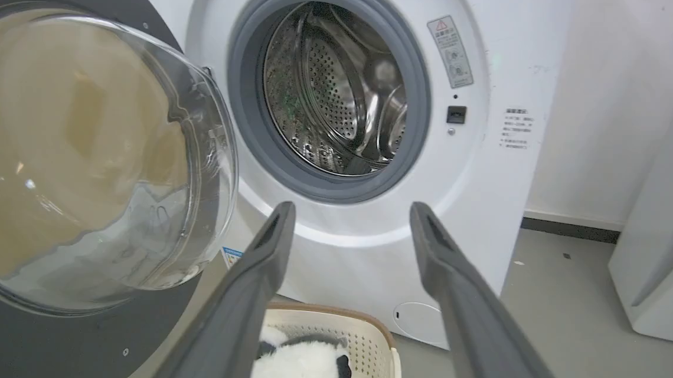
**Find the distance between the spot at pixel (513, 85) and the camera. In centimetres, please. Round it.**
Approx. 30 cm

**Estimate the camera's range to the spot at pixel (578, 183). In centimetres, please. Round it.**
Approx. 75 cm

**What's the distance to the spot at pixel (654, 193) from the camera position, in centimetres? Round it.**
Approx. 53 cm

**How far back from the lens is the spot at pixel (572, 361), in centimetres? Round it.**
Approx. 52 cm

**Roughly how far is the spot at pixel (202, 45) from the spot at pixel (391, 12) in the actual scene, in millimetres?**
Approx. 319 mm

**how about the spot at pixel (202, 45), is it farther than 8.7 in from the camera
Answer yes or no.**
Yes

